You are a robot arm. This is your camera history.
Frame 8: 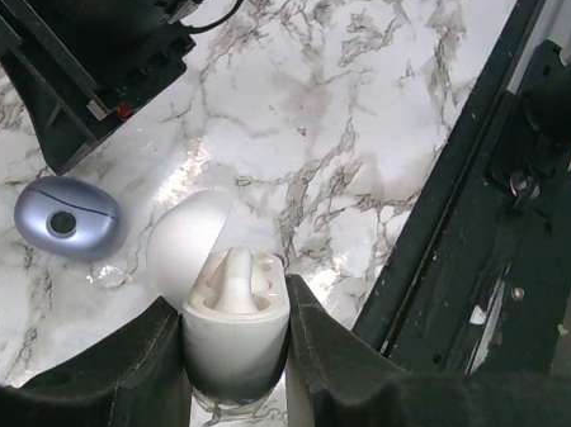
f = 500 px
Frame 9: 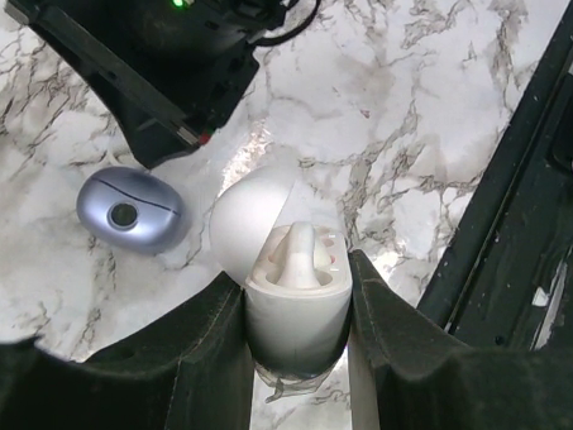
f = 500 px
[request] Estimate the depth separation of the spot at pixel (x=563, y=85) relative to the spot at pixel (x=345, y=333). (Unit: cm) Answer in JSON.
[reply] {"answer_cm": 33.4}
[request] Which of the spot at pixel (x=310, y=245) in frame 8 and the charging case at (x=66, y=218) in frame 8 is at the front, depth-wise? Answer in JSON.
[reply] {"answer": "charging case at (x=66, y=218) in frame 8"}
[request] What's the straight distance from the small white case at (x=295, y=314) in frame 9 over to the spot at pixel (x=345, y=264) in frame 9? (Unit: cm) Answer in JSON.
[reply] {"answer_cm": 2.1}
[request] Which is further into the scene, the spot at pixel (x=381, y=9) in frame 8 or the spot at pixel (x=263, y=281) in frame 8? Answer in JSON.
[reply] {"answer": "spot at pixel (x=381, y=9) in frame 8"}
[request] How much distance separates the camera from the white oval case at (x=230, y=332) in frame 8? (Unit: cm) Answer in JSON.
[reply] {"answer_cm": 10.0}
